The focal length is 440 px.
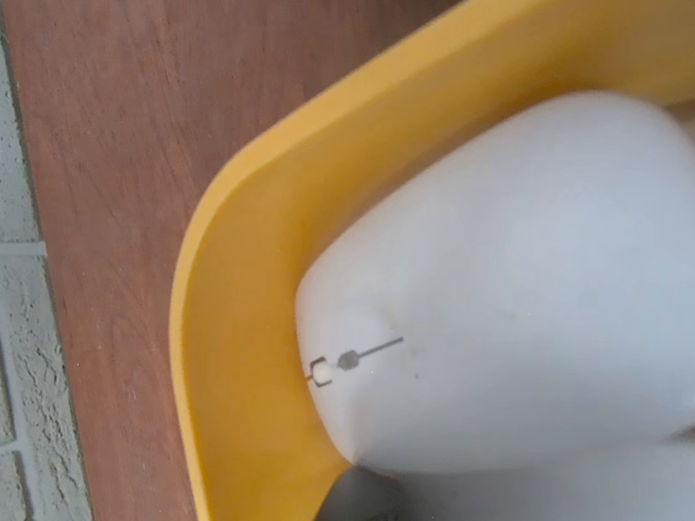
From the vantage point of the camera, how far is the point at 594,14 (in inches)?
2.61

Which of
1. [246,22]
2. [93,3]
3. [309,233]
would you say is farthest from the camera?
[93,3]

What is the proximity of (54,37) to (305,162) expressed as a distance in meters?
0.301

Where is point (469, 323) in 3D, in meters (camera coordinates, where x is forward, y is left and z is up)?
(0.081, -0.023, -0.011)

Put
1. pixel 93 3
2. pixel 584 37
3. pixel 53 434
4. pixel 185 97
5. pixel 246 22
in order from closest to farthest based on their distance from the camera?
pixel 584 37, pixel 246 22, pixel 185 97, pixel 93 3, pixel 53 434

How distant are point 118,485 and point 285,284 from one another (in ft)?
0.846

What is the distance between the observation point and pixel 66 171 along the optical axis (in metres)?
0.310

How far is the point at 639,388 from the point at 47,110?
0.377 m

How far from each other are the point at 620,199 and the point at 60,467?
0.471m

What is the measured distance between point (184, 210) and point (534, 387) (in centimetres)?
20.0

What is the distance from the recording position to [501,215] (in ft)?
0.259

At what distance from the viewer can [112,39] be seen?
26.5 cm

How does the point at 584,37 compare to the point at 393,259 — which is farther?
the point at 393,259

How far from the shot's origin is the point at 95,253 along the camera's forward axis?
0.293 metres

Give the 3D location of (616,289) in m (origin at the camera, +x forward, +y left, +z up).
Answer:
(0.068, -0.042, -0.004)

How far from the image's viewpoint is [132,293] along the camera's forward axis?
267 millimetres

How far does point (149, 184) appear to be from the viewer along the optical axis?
0.250 metres

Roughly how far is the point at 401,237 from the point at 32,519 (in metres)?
0.440

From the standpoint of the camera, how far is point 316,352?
11.2 centimetres

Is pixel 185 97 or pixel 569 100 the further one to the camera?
pixel 185 97

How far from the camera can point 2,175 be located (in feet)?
1.324

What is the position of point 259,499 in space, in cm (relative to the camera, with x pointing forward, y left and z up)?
(12.5, 2.6, -6.7)

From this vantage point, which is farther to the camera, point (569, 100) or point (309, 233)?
point (309, 233)
